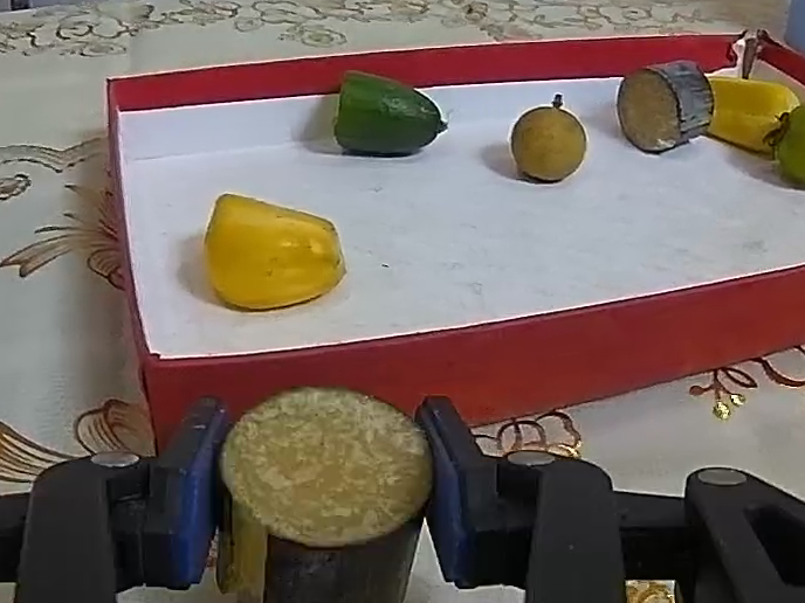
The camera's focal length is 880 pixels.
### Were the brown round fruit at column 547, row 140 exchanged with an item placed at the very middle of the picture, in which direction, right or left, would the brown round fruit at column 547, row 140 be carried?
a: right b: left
b

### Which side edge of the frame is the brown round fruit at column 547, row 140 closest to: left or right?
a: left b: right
b

